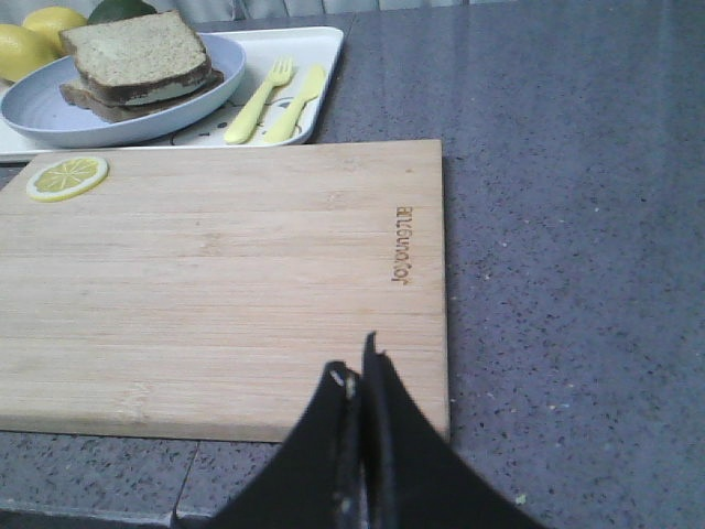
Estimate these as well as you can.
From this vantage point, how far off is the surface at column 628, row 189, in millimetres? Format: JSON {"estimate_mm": 361}
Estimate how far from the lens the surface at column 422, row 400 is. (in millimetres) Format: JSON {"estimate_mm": 237}
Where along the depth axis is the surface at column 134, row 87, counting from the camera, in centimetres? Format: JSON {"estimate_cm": 45}
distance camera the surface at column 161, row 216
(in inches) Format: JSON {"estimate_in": 14}
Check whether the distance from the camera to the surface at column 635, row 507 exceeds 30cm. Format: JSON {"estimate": false}
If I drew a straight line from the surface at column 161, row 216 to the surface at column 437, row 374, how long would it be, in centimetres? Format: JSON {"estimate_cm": 22}
